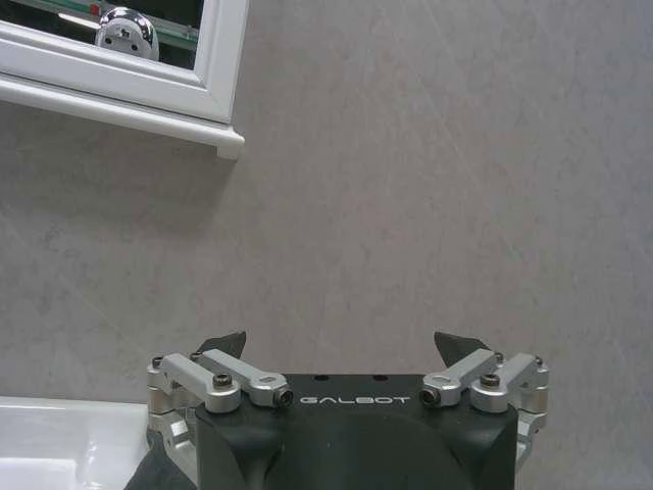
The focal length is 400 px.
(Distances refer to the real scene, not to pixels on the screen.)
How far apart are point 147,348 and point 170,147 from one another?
0.908 feet

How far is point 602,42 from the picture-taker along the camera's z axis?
68.3 centimetres

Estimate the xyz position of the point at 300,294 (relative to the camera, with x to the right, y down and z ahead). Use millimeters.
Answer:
(-32, 72, 586)

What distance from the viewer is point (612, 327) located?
2.385 feet

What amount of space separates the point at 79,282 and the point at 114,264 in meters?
0.049

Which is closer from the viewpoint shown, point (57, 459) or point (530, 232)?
point (57, 459)

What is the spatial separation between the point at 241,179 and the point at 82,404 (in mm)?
368

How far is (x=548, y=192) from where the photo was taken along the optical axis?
26.62 inches

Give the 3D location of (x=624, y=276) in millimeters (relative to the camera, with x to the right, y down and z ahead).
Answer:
(564, 58, 726)

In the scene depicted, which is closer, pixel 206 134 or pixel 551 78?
pixel 206 134

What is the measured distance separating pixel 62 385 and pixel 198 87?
42.4 cm

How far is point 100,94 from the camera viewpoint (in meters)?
0.415

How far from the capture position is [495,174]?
25.59 inches

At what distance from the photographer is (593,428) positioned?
0.732 meters

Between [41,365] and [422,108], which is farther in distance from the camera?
[422,108]

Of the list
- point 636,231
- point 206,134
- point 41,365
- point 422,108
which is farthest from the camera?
point 636,231

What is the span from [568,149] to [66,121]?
77.5cm

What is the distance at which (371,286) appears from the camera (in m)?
0.612

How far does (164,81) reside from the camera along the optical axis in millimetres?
424

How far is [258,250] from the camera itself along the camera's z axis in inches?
22.35

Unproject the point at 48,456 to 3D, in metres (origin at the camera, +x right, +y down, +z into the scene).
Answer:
(-0.343, 0.266, 0.488)

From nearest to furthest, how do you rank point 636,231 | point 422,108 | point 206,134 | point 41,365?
point 206,134
point 41,365
point 422,108
point 636,231

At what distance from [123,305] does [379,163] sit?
41.5 cm
